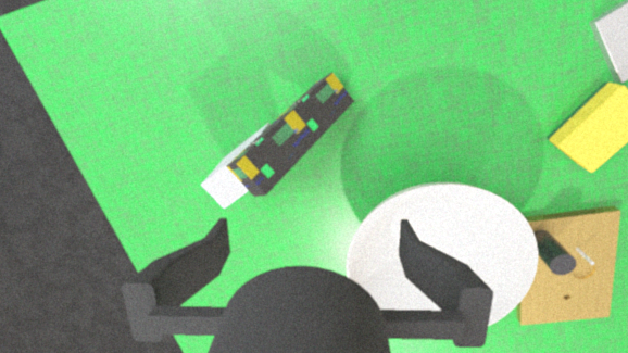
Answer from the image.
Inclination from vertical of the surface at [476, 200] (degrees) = 38 degrees
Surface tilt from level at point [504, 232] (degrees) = 55 degrees
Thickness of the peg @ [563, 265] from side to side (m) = 0.032m
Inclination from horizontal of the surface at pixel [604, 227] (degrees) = 0 degrees
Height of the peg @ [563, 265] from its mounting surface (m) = 0.054m
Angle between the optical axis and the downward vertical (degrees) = 26 degrees
